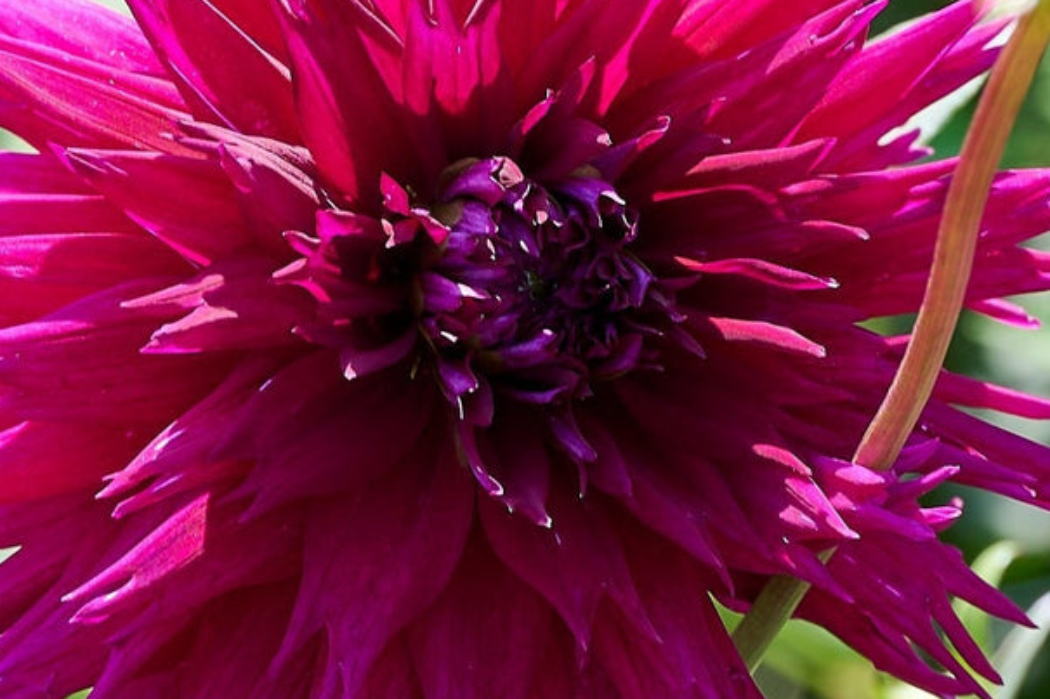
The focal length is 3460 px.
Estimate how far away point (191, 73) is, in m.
0.368
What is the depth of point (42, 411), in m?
0.365
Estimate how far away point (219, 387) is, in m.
0.372
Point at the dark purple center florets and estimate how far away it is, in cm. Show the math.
Position in the image: (528, 287)
Endpoints: (393, 210), (656, 358)
Apparent span = sqrt((656 - 393)^2 + (358 - 210)^2) = 302 px
Physical span: about 3.3 cm
Depth = focal length * physical span / apparent span = 3460 * 3.3 / 302 = 37.8 cm
